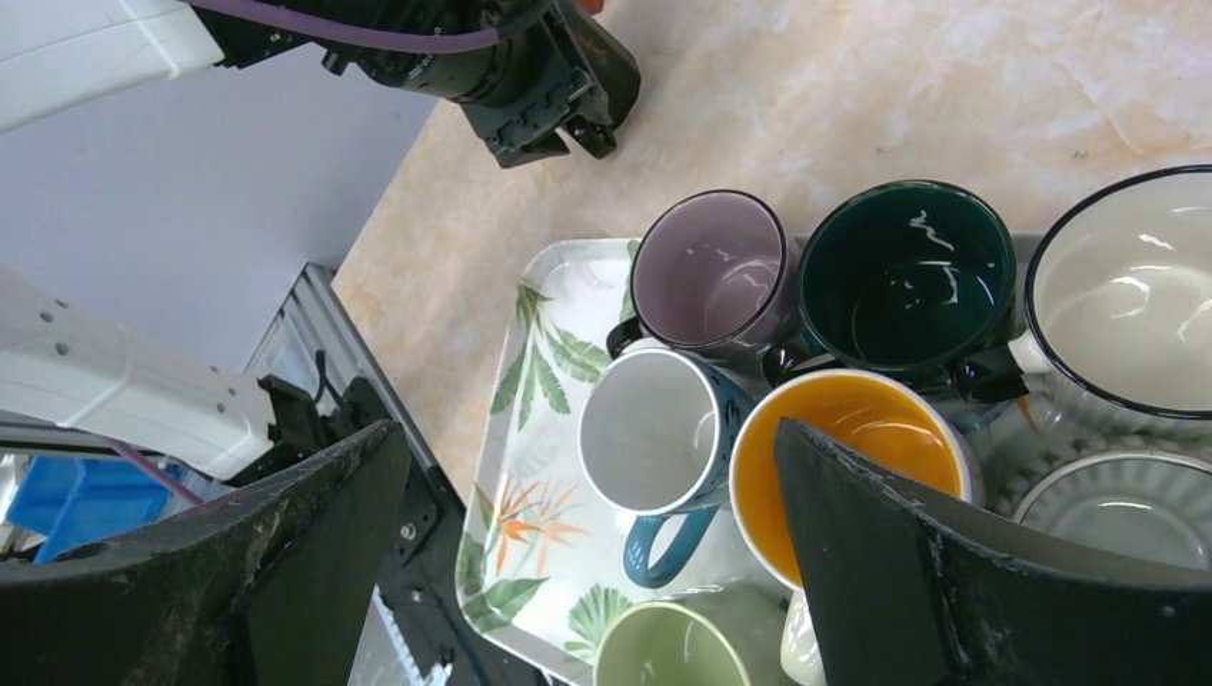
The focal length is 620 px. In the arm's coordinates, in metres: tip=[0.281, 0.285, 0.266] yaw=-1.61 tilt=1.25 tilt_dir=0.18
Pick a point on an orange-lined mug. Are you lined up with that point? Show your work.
Orange-lined mug: at (848, 400)
Where the gripper would land if it went straight down: (844, 497)
Gap right in the image ≈ 0.032 m
Gap up in the image ≈ 0.029 m
Image right, in the arm's axes = (cos(yaw), sin(yaw)) = (cos(-1.61), sin(-1.61)) = (-0.039, -0.999)
Image up, in the arm's axes = (-sin(yaw), cos(yaw)) = (0.999, -0.039)
Move = gap right · image right + gap up · image up = 0.032 · (-0.039, -0.999) + 0.029 · (0.999, -0.039) = (0.028, -0.033) m
Goal = tip + move = (0.281, 0.285) + (0.028, -0.033) = (0.309, 0.252) m
Distance to move = √(0.028² + (-0.033)²) = 0.043 m
Lined up (within 0.02 m)? 0.043 ≥ 0.02, so no
